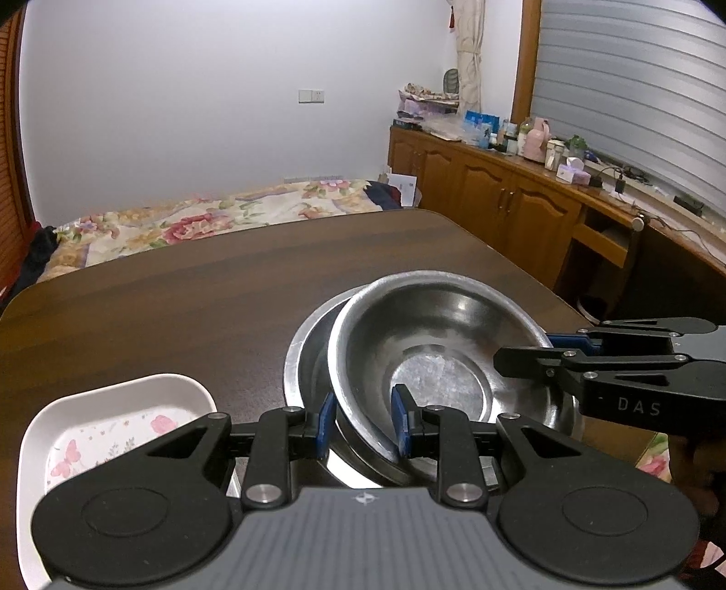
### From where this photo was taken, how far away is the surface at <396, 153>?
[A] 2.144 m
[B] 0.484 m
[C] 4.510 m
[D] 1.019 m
A

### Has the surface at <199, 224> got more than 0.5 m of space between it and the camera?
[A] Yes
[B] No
A

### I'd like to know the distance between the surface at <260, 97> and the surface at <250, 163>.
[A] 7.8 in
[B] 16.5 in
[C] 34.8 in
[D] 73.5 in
B

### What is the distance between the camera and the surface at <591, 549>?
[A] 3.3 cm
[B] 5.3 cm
A

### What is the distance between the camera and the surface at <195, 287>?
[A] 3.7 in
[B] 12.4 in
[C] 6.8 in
B

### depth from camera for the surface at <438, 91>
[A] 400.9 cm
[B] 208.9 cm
B

